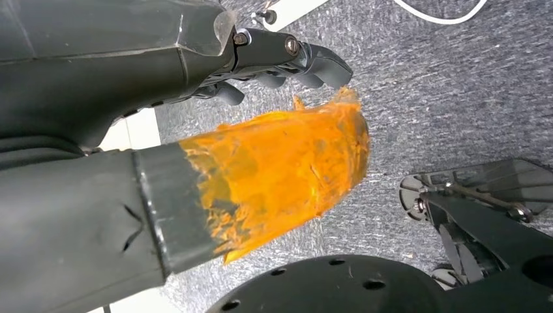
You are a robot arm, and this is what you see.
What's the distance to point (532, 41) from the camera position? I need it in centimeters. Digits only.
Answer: 42.2
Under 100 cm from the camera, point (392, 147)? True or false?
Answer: True.
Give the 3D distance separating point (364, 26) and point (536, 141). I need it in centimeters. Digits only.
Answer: 36.9
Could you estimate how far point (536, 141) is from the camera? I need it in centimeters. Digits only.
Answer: 43.7
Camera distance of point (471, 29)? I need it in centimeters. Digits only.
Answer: 46.8
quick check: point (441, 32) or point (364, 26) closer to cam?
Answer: point (441, 32)
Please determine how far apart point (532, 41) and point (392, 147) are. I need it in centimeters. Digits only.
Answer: 27.1
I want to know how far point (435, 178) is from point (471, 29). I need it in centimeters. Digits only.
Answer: 26.6
